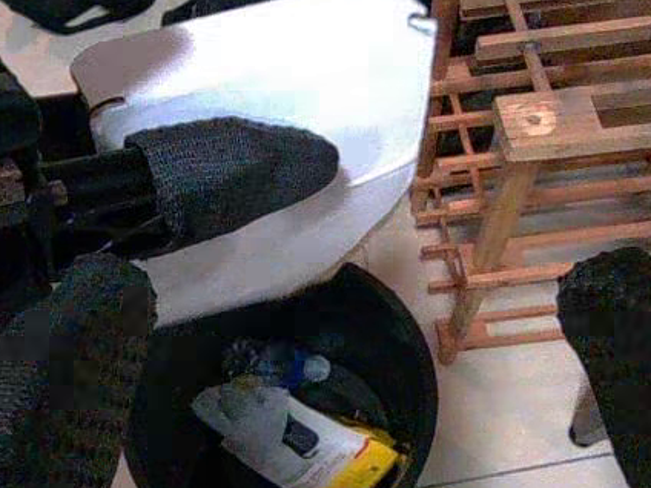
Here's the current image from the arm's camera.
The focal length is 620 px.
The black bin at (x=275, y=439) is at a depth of 0.603 m.
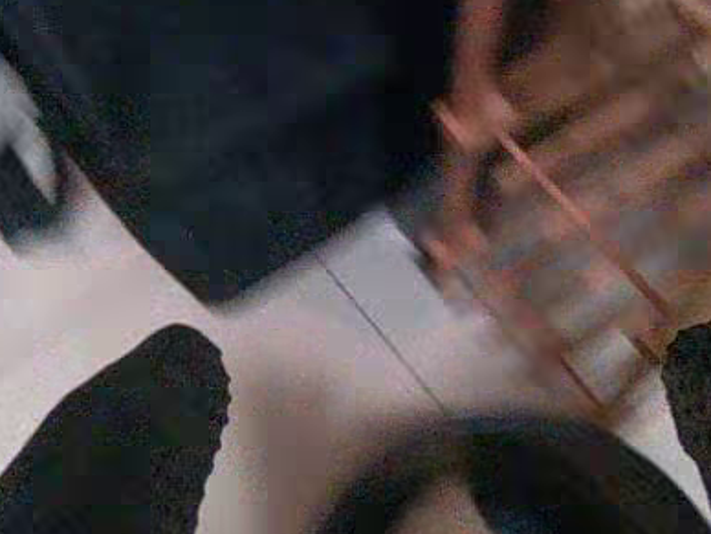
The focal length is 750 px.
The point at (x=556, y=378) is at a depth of 0.649 m.
